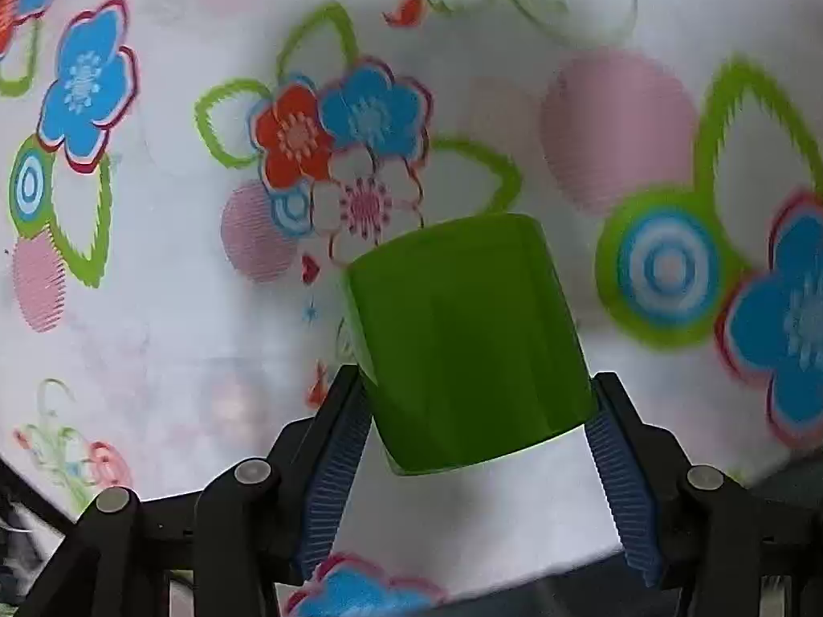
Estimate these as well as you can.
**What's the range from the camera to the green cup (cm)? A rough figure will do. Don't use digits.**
Nine centimetres

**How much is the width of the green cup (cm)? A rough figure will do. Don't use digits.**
Five centimetres

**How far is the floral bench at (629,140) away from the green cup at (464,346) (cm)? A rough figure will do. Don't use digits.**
Ten centimetres

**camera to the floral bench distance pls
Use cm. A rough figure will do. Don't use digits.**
Sixteen centimetres

